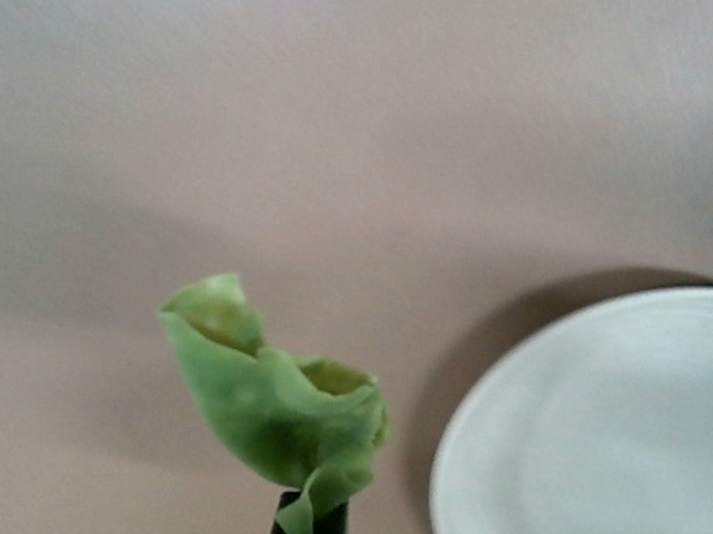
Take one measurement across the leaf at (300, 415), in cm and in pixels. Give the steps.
Physical span ≈ 5.8 cm
Edges: (203, 279), (355, 492)
Span in pixels = √((355 - 203)² + (492 - 279)²) = 262 px
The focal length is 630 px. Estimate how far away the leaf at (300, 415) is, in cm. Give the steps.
Depth = focal length × physical span / span in pixels = 630 × 5.8 / 262 = 13.9 cm
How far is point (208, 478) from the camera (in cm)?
32.3
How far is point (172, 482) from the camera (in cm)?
32.5
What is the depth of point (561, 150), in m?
0.250
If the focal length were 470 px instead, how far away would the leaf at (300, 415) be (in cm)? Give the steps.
Depth = focal length × physical span / span in pixels = 470 × 5.8 / 262 = 10.4 cm
